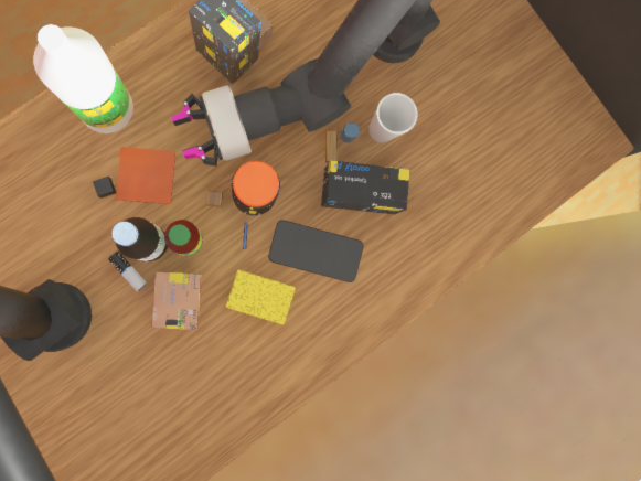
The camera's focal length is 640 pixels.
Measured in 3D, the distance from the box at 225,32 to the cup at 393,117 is 32.5 cm.
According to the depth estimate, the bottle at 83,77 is 81.1 cm from the camera.
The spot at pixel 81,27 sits 190.5 cm from the camera.
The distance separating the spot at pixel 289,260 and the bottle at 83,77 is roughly 43.5 cm.
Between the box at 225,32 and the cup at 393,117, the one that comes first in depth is the box.
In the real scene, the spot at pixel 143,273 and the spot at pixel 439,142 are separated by 55.3 cm, point to point.
